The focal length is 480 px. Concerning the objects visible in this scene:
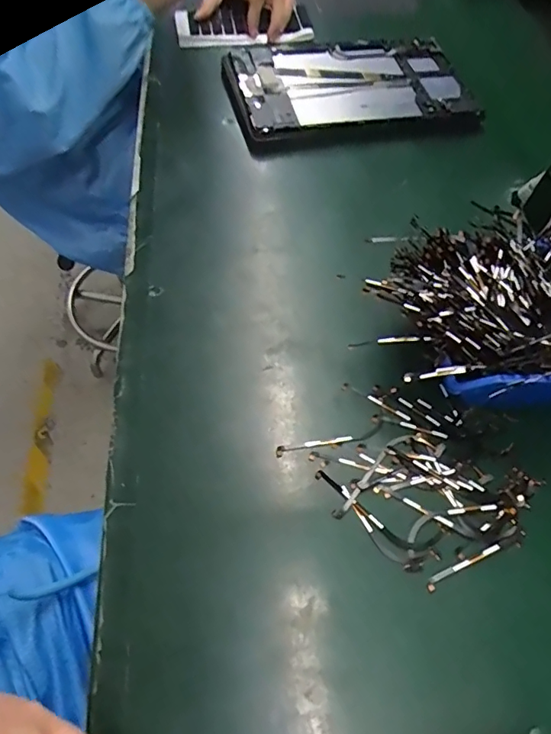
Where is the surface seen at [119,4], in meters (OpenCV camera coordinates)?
(-0.165, -0.385, 0.511)

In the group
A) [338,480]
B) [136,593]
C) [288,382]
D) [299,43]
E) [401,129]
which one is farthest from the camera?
[299,43]

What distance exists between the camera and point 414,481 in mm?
313

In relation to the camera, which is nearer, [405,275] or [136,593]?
[136,593]

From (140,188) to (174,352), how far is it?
0.208 meters

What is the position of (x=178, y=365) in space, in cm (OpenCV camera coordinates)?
(-7.3, -0.1, 36.1)

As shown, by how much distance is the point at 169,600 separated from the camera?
0.278 m

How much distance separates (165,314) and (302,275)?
0.517 ft

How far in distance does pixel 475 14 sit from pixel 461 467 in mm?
602

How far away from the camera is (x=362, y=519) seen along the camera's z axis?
29.6 cm

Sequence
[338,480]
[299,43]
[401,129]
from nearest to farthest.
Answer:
[338,480] → [401,129] → [299,43]

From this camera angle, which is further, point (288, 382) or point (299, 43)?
point (299, 43)

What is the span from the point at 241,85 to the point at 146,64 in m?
0.185

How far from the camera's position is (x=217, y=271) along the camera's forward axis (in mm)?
448

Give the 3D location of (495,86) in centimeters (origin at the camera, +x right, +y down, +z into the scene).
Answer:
(24.7, -31.4, 54.0)

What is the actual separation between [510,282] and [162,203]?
0.312m

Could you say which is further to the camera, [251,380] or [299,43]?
[299,43]

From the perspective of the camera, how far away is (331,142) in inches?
19.50

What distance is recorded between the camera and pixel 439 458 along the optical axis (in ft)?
1.056

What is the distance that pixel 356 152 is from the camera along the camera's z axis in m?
0.495

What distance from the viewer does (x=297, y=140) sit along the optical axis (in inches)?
19.35

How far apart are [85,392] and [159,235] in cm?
87.9

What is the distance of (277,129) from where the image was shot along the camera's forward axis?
488 mm
